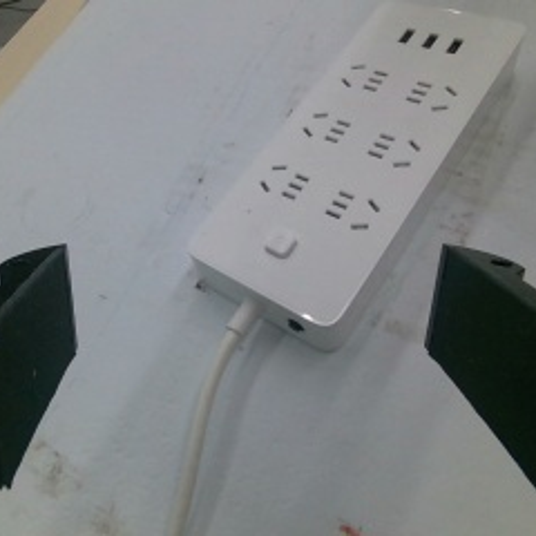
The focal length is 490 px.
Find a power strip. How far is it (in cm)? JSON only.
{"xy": [298, 244], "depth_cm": 23.0}
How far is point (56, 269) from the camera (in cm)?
9.9
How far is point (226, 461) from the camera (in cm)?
21.7
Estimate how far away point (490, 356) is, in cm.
8.4
